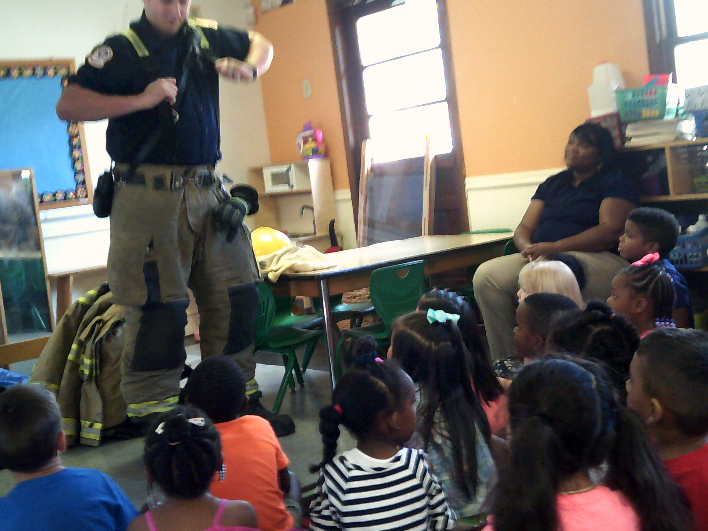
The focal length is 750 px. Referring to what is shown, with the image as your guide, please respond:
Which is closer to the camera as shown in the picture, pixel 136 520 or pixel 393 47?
pixel 136 520

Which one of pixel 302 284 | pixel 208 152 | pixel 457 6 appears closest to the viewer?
pixel 208 152

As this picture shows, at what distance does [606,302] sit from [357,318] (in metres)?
1.57

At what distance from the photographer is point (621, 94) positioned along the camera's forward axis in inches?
149

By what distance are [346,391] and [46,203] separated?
426cm

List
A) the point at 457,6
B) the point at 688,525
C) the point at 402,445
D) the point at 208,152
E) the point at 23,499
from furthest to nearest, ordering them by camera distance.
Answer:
the point at 457,6 → the point at 208,152 → the point at 402,445 → the point at 23,499 → the point at 688,525

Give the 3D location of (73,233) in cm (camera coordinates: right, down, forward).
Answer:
(-198, -22, 530)

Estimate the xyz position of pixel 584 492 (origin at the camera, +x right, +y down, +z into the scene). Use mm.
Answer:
(353, 347, 1161)

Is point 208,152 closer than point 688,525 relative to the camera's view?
No

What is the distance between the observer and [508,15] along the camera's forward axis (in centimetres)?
464

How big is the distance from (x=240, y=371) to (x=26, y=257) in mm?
3489

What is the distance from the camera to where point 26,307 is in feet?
16.3

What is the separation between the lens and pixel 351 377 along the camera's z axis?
1.56 metres

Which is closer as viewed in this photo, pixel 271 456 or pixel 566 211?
pixel 271 456

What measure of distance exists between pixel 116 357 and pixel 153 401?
2.13 feet

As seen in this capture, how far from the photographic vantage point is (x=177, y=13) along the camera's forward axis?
2.51 meters

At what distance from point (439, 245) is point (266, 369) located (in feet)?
4.16

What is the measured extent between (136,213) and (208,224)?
10.4 inches

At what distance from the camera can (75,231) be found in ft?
17.4

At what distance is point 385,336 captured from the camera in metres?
3.36

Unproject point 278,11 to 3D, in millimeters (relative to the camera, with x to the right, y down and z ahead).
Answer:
(-614, -2075, 6125)

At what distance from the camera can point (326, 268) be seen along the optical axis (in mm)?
3413

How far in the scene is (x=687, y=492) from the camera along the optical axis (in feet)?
4.31
